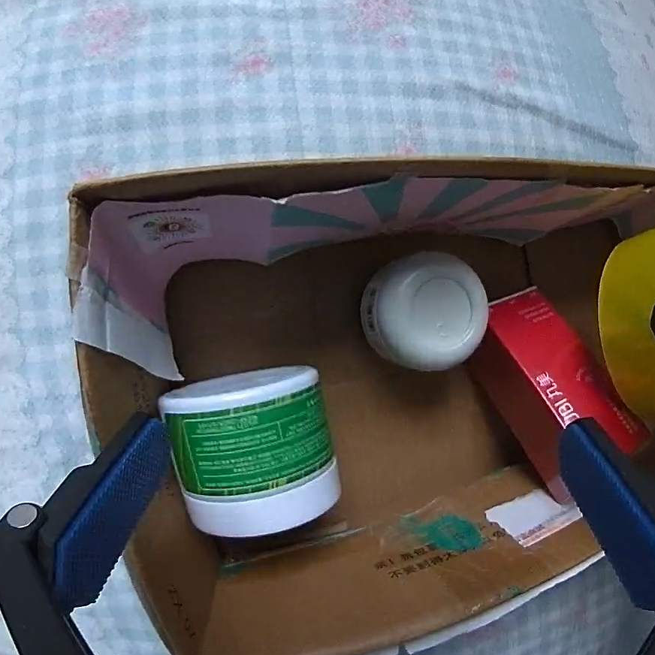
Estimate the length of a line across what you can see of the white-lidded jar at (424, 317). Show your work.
Actual size ~ 5.4 cm
Edge pixels: (424, 252), (424, 371)
Apparent size = 371 - 252 = 119 px
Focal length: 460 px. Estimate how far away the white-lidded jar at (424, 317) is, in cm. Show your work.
Depth = focal length * actual size / apparent size = 460 * 5.4 / 119 = 20.9 cm
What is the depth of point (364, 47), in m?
0.250
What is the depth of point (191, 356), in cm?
20.6
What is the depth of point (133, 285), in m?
0.154
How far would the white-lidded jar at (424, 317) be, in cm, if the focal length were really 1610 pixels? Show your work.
Depth = focal length * actual size / apparent size = 1610 * 5.4 / 119 = 73.1 cm
